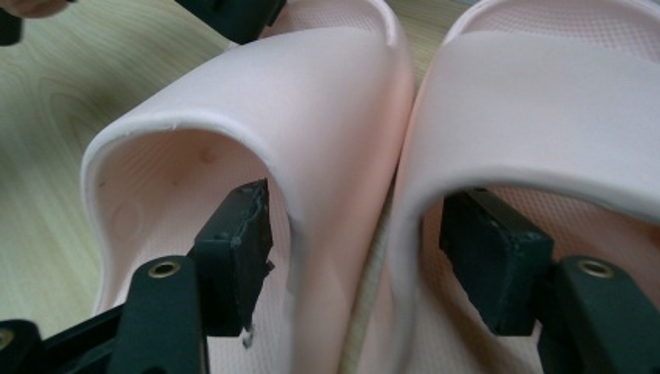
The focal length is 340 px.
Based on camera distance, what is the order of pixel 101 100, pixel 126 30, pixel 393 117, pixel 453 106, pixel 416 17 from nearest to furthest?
pixel 453 106 < pixel 393 117 < pixel 416 17 < pixel 101 100 < pixel 126 30

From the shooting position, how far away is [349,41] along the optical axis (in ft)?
0.438

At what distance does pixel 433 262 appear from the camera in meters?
0.118

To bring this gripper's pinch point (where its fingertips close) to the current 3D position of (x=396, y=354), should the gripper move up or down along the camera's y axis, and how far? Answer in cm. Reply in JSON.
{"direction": "down", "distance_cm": 4.1}

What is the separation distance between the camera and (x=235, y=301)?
2.77 inches

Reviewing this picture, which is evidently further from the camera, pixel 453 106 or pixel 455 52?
pixel 455 52

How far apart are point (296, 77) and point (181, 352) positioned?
0.074m

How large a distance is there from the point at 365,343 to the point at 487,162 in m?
0.081

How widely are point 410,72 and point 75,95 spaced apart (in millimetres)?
236

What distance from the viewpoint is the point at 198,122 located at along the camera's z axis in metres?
0.080

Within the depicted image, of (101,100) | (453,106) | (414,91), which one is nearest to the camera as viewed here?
(453,106)

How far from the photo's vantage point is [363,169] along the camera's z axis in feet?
0.376

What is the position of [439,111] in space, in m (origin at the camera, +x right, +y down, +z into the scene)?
(0.029, -0.019, 0.087)

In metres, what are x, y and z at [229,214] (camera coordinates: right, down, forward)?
(-0.023, 0.006, 0.079)

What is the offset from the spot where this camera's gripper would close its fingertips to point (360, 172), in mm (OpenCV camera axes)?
(1, -11, 0)

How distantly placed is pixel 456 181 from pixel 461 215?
24mm

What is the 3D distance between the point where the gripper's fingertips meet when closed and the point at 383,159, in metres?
0.029

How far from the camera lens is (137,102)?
0.222 meters

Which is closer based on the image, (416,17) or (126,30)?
(416,17)

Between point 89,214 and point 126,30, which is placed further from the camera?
point 126,30

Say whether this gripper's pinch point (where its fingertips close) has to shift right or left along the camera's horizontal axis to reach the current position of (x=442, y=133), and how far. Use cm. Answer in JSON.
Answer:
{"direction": "right", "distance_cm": 1.8}

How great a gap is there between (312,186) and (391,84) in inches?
3.11

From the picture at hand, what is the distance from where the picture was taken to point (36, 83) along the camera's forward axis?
261 mm

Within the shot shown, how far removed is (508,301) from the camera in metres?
0.068

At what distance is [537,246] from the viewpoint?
6.4cm

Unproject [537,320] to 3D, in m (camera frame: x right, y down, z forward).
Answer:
(0.042, 0.027, 0.067)

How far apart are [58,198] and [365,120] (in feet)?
0.633
